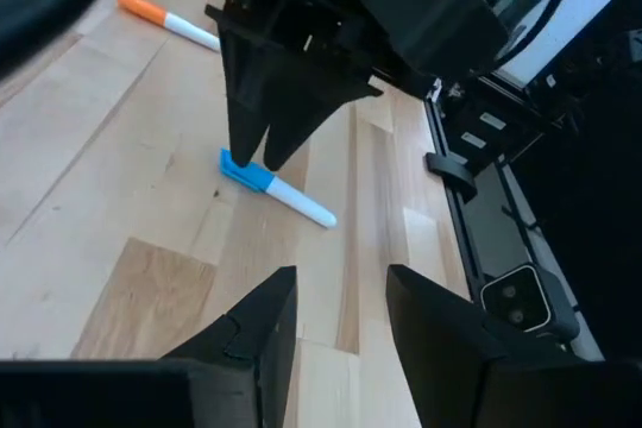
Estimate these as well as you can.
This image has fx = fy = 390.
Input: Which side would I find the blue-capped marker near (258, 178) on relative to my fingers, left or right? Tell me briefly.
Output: Left, that's it.
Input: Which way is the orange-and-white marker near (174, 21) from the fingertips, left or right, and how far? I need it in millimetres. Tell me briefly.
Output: Should be 123mm left.
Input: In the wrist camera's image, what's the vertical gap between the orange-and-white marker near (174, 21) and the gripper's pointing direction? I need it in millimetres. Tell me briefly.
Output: Around 99mm up, I think.
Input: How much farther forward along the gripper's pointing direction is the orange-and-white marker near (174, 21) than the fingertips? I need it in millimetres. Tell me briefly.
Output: 252mm ahead.
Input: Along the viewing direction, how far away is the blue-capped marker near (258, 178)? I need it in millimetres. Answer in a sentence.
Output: It's roughly 247mm from the lens.
